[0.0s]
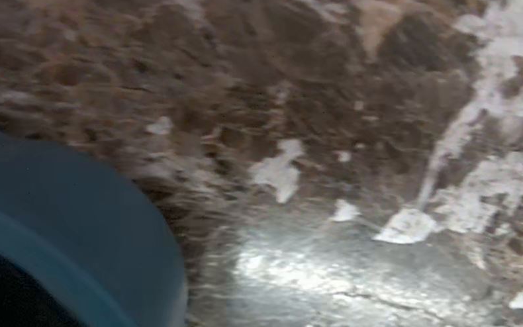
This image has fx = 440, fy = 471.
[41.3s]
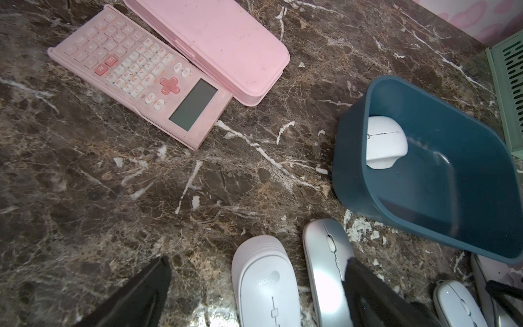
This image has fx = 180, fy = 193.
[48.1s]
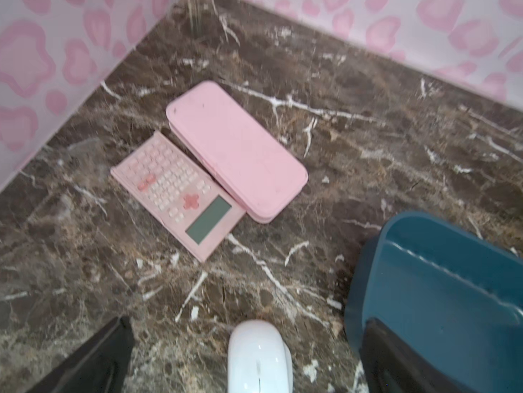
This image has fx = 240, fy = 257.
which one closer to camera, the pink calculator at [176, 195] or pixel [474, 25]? the pink calculator at [176, 195]
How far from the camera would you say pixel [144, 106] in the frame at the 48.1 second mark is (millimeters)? 347 millimetres
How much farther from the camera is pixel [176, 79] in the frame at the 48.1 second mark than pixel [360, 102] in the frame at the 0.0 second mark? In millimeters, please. 243 millimetres
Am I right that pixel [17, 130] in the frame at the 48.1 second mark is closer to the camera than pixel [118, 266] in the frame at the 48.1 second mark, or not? no
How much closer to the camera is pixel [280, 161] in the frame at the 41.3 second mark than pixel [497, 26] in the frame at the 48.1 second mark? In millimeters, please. 189 millimetres
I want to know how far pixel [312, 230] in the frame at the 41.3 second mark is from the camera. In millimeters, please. 201 millimetres
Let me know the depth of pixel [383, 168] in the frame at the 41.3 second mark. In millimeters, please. 258 millimetres
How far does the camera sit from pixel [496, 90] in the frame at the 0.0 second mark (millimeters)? 127 millimetres
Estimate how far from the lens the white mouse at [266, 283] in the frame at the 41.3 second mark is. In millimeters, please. 164 millimetres
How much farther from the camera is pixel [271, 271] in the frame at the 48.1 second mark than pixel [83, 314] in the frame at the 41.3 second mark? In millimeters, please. 141 millimetres
